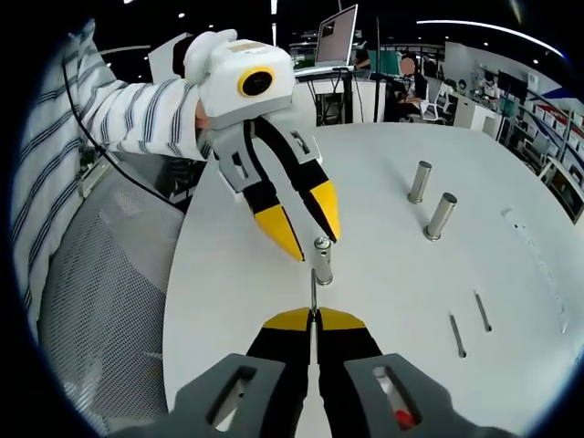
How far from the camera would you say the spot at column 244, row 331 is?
163 millimetres.
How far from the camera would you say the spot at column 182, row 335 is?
157 millimetres.
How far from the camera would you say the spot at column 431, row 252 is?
202 millimetres.
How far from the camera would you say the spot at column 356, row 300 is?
177 millimetres.
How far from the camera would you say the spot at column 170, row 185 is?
858 millimetres.
